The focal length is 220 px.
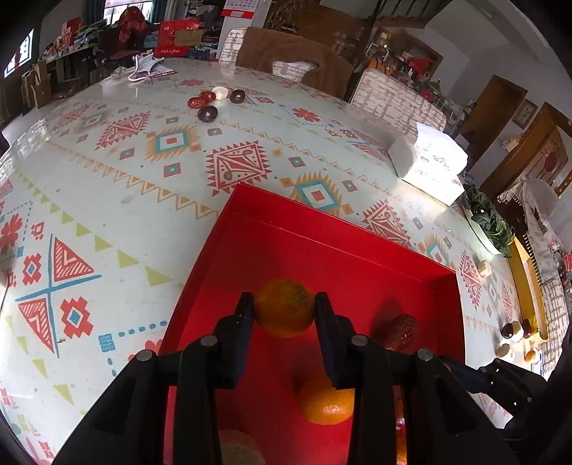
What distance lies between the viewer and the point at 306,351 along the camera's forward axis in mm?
136

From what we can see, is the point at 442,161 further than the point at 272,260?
Yes

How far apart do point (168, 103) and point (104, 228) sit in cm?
25.1

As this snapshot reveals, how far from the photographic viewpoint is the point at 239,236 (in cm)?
17.0

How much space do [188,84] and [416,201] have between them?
474 mm

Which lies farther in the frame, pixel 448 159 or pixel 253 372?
pixel 448 159

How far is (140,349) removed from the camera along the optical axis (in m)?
0.106

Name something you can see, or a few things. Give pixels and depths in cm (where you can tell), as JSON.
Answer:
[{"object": "red tray", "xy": [322, 233], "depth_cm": 18.0}, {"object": "mandarin", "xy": [282, 318], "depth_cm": 10.2}, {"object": "yellow tray", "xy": [529, 283]}]

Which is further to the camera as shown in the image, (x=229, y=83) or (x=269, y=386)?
(x=229, y=83)

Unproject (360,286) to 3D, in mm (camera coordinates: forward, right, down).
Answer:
(178, 65, 39)

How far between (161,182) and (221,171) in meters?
0.063

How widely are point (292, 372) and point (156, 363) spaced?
0.092m

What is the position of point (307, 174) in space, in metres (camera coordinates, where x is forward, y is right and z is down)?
(0.246, 0.026, -0.078)

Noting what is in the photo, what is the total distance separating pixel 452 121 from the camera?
247.9cm

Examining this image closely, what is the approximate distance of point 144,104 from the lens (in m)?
0.252

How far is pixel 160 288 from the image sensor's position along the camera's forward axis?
133mm

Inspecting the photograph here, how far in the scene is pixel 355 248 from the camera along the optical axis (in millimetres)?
185

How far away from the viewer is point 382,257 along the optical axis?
18.7 centimetres
